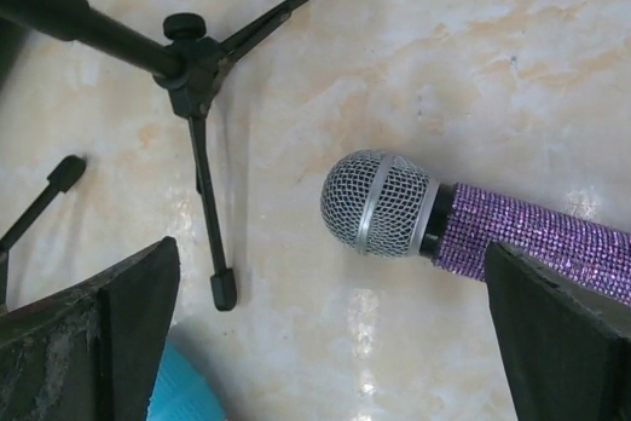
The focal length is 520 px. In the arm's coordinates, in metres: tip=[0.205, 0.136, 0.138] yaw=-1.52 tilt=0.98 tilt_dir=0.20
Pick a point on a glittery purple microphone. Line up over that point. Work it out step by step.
Glittery purple microphone: pixel (395, 214)
Where the gripper would land: (375, 243)
Gap right in the picture ≈ 0.010 m
Gap up in the picture ≈ 0.013 m
Picture right, in the arm's axes = (cos(yaw), sin(yaw)) = (cos(-1.52), sin(-1.52)) = (0.051, -0.999)
Picture up, in the arm's axes = (-sin(yaw), cos(yaw)) = (0.999, 0.051)
Move = gap right × picture right + gap up × picture up = 0.010 × (0.051, -0.999) + 0.013 × (0.999, 0.051) = (0.013, -0.009) m
Target = tip + move = (0.205, 0.136) + (0.013, -0.009) = (0.218, 0.127) m
Distance to move = √(0.013² + (-0.009)²) = 0.016 m
Already lined up (within 0.02 m)? 0.016 < 0.02, so yes
